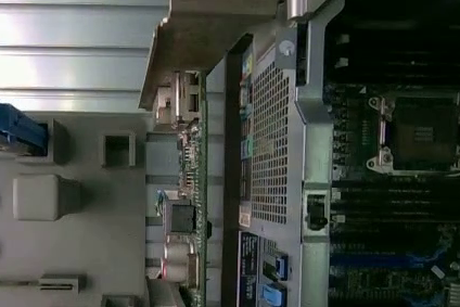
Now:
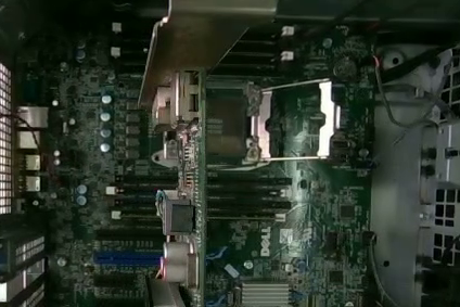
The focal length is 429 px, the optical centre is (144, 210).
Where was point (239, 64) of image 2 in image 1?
[450, 75]
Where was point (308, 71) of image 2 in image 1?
out of view
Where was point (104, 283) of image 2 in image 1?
hidden
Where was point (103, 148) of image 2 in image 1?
hidden
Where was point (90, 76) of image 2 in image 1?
hidden
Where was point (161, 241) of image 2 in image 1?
[373, 243]
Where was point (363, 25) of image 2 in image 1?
out of view
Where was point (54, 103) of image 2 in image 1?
hidden
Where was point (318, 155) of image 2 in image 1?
out of view
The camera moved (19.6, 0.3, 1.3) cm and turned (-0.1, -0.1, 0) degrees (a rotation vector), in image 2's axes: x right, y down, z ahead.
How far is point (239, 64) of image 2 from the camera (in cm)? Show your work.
Same point in image 1: (450, 75)
Lens distortion: too large to triangulate
Depth ≈ 36.9 cm
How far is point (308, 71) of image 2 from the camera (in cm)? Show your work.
Same point in image 1: out of view, so can't triangulate
Depth ≈ 37.1 cm
